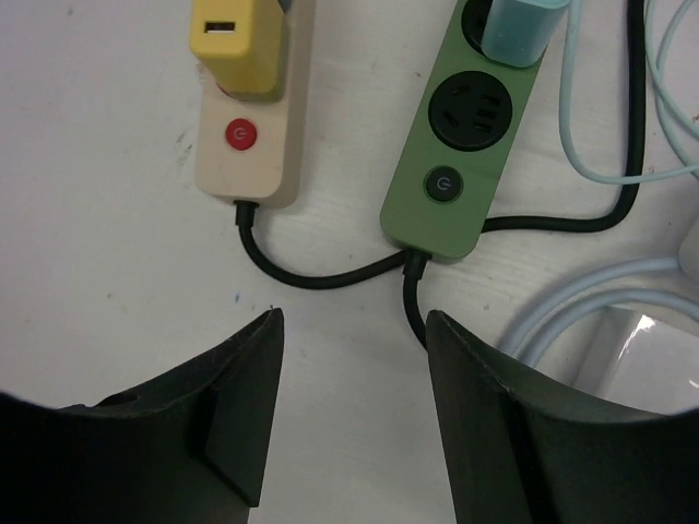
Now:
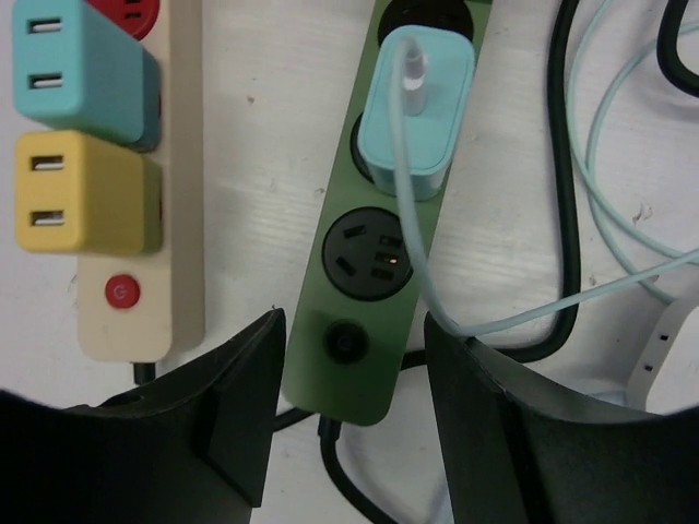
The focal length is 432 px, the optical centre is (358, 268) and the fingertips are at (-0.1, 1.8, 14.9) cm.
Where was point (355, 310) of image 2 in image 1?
[454, 158]
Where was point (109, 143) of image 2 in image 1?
out of view
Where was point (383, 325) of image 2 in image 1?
[478, 172]
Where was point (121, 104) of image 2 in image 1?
out of view
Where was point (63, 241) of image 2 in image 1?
[232, 49]
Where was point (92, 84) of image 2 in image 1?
out of view
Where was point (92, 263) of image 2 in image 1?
[217, 106]
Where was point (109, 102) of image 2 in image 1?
out of view
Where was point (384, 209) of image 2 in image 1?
[488, 73]
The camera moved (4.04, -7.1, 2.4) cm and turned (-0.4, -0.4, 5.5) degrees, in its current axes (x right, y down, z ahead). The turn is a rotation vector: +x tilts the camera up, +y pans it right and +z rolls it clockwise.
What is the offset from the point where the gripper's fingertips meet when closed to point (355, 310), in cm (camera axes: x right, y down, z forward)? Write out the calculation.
Same point in image 1: (454, 158)
Lens distortion: small
With the camera's turn undone = (454, 158) rotated by (0.4, 0.4, -5.5) degrees = (446, 146)
Disparity in y = 146 − 310 = -164 px
Pixels from centre = 146 − 268 = -122 px
Depth = (focal length × move down − pixels from centre × move ahead) ÷ disparity = (432 × (-7.1) − (-122) × 2.4) ÷ (-164) = (-3067.2 − (-292.8)) ÷ (-164) = -2774.4 ÷ (-164) = 16.9 cm
Right of the camera = (x − centre x) × depth ÷ focal length = (355 − 358) × 16.9 ÷ 432 = -0.1 cm
Down from the camera = (y − centre y) × depth ÷ focal length = (310 − 268) × 16.9 ÷ 432 = 1.6 cm
Offset = (right, down, depth) − fingertips = (-0.1, 1.6, 16.9) − (-0.1, 1.8, 14.9) = (0.0, -0.2, 2.0) cm
Between the fingers? maybe
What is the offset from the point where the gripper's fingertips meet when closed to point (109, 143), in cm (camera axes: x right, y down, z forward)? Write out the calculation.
Same point in image 1: out of view, so can't triangulate
Depth by eye ≈ 14.8 cm
Right of the camera = (x − centre x) × depth ÷ focal length = (109 − 358) × 14.8 ÷ 432 = -8.5 cm
Down from the camera = (y − centre y) × depth ÷ focal length = (143 − 268) × 14.8 ÷ 432 = -4.3 cm
Offset = (right, down, depth) − fingertips = (-8.5, -4.3, 14.8) − (-0.1, 1.8, 14.9) = (-8.4, -6.1, -0.1) cm
Between the fingers? no
